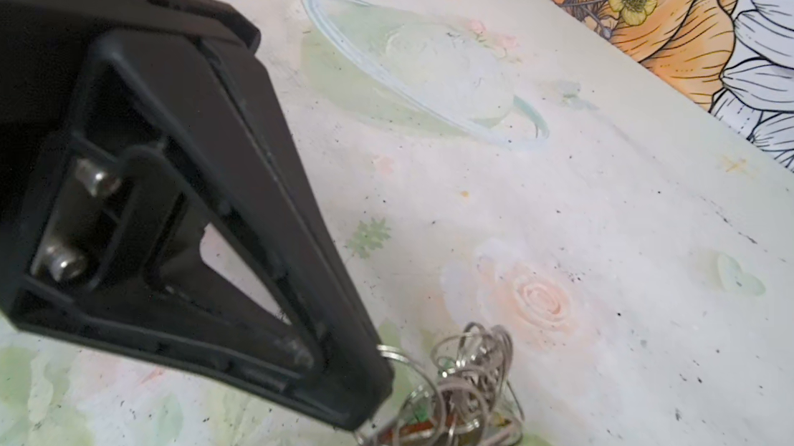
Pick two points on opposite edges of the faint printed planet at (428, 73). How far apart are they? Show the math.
Real span: about 19.7 cm
Opposite edges: (304, 44), (515, 94)
Apparent span = sqrt((515 - 304)^2 + (94 - 44)^2) = 217 px
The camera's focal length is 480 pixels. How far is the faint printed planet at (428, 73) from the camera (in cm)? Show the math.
Distance = focal length * real span / apparent span = 480 * 19.7 / 217 = 43.6 cm
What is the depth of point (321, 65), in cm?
41.7
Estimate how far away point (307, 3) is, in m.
0.485
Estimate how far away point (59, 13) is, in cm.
7.4
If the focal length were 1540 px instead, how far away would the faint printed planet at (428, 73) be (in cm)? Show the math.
Distance = focal length * real span / apparent span = 1540 * 19.7 / 217 = 139.8 cm
